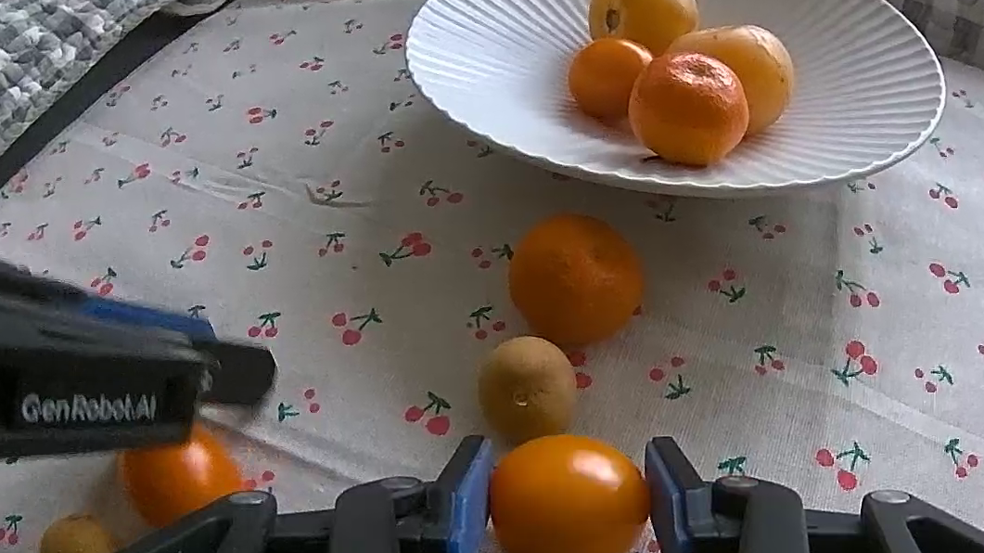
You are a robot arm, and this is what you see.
The real-world width of the mandarin at (575, 276) is close to 4 centimeters.
The camera sees the mandarin at (575, 276) at a depth of 19 centimeters.
The mandarin at (575, 276) and the white ribbed plate at (492, 42) sit about 14 centimeters from each other.
Of the white ribbed plate at (492, 42) and the yellow-orange tomato at (570, 503), the camera is farther from the white ribbed plate.
